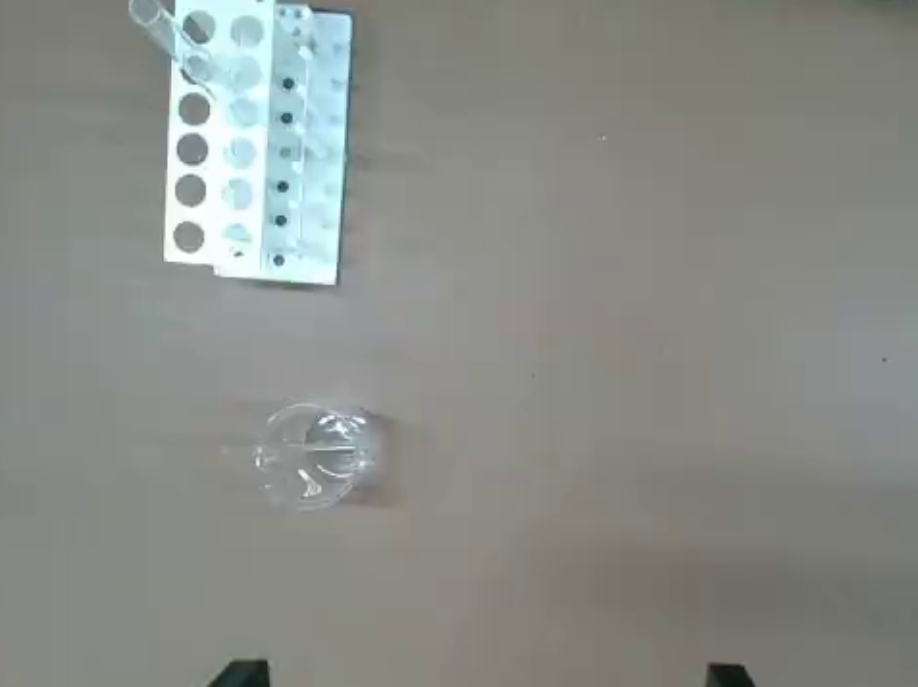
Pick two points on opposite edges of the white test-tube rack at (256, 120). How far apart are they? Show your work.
Real size: about 14.3 cm
Edges: (168, 123), (347, 123)
Apparent size = 347 - 168 = 179 px
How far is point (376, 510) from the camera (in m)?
0.640
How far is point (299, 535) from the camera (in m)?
0.641
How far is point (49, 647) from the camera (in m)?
0.646
